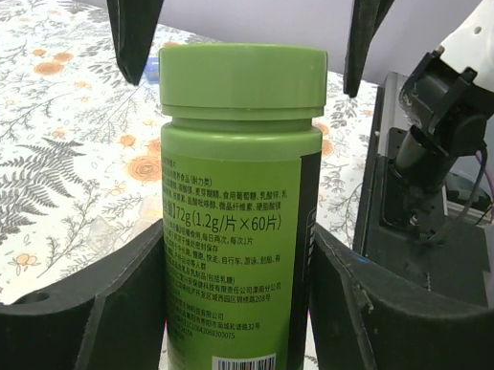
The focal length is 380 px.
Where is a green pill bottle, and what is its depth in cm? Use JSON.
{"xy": [242, 143], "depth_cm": 9.3}
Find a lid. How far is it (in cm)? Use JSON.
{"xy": [213, 79], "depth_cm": 9.1}
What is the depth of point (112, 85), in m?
0.53
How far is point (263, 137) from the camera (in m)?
0.09
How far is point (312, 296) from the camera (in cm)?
12.5
